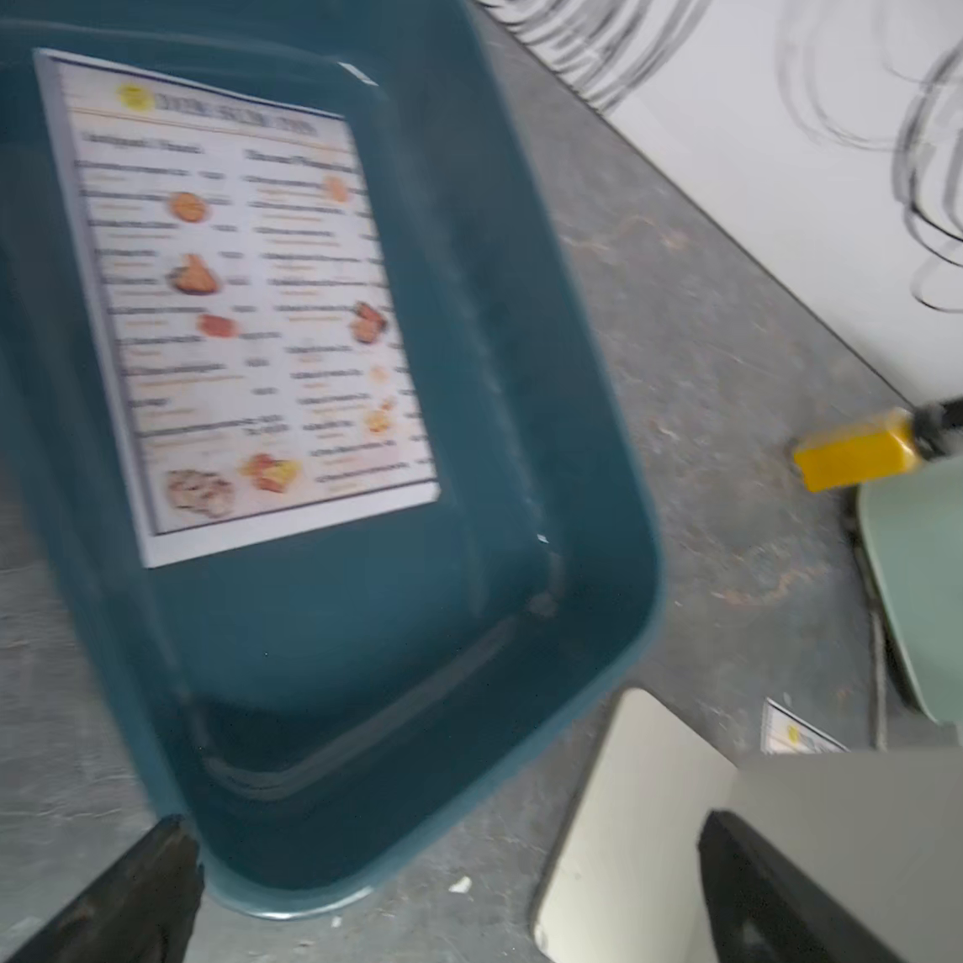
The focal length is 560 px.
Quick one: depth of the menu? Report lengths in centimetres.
26
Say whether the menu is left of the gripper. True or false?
True.
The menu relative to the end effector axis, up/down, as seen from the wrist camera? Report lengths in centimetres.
up: 5
